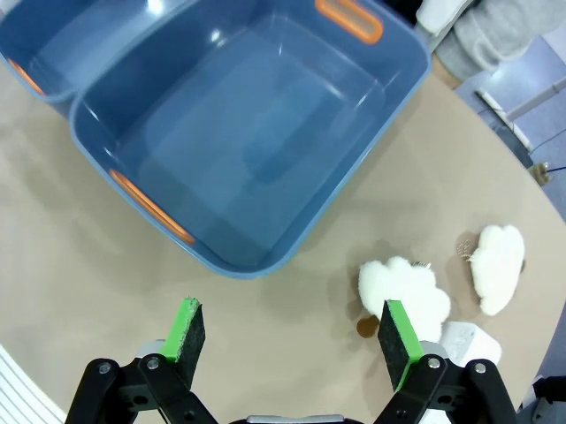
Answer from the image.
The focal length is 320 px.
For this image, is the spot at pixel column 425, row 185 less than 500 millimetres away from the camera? Yes
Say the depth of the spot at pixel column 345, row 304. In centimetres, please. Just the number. 29.6
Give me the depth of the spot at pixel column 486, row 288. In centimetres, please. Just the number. 29.7
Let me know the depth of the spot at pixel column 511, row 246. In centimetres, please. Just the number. 29.8
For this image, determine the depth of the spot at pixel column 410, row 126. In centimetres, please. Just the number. 34.0
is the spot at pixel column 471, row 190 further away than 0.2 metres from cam Yes
